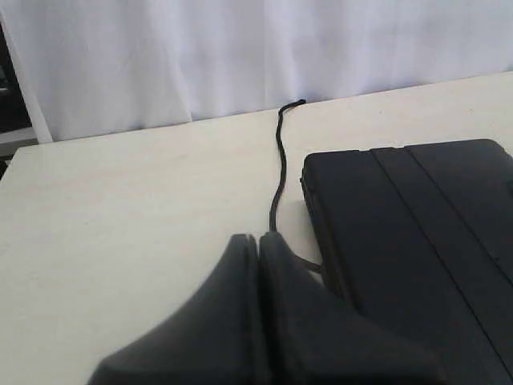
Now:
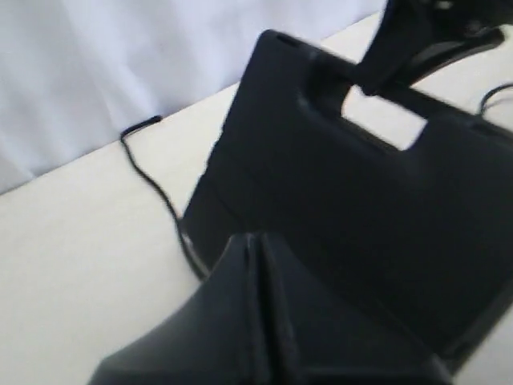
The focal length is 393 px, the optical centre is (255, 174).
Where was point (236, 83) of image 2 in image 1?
[379, 92]
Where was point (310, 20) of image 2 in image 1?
[466, 53]
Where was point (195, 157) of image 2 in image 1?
[329, 137]
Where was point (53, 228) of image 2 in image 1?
[200, 157]
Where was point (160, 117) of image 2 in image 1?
[302, 103]
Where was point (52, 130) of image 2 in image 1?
[218, 86]
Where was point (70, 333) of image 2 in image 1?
[207, 226]
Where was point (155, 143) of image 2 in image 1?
[294, 120]
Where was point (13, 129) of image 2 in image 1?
[191, 75]
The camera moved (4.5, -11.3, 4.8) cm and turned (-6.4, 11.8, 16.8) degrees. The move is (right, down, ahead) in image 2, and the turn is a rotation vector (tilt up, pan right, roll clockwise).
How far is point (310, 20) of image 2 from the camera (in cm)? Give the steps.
Same point in image 1: (466, 53)
Lens distortion: small
With the camera's turn undone = (466, 53) rotated by (6.4, -11.8, -16.8) degrees = (332, -29)
Disparity in y = -29 - 20 = -49 px
Pixels from centre = -29 - 174 = -203 px
Depth = (focal length * move down - pixels from centre * move ahead) / disparity = (393 * (-11.3) - (-203) * 4.8) / (-49) = (-4440.9 - (-974.4)) / (-49) = -3466.5 / (-49) = 70.7 cm
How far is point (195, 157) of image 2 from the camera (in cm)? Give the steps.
Same point in image 1: (329, 137)
Lens distortion: small
With the camera's turn undone = (329, 137) rotated by (6.4, -11.8, -16.8) degrees = (229, 85)
Disparity in y = 85 - 157 = -72 px
Pixels from centre = 85 - 174 = -89 px
Depth = (focal length * move down - pixels from centre * move ahead) / disparity = (393 * (-11.3) - (-89) * 4.8) / (-72) = (-4440.9 - (-427.2)) / (-72) = -4013.7 / (-72) = 55.7 cm
